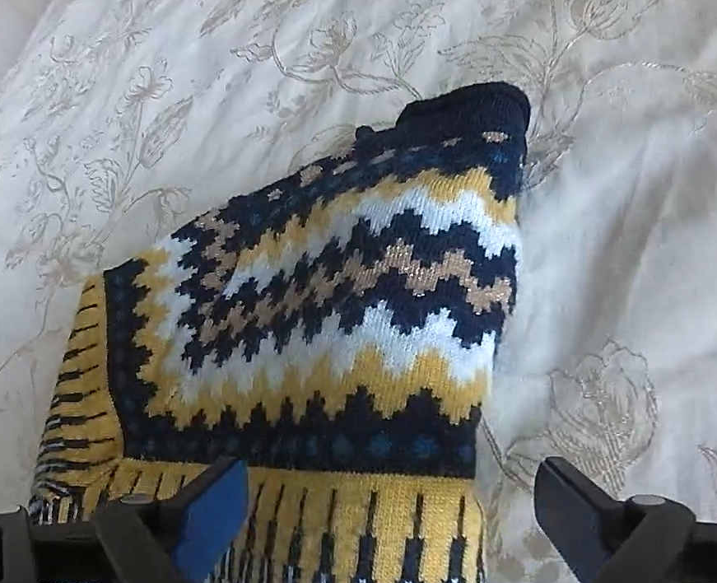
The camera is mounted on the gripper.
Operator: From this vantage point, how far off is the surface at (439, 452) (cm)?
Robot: 16.9cm
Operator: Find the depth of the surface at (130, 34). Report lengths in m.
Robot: 0.566m
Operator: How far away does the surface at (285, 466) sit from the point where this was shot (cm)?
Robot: 19.4cm
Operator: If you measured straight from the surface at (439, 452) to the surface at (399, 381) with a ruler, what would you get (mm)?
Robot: 25mm
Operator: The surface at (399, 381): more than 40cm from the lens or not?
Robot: no
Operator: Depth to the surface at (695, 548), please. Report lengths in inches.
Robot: 2.9in
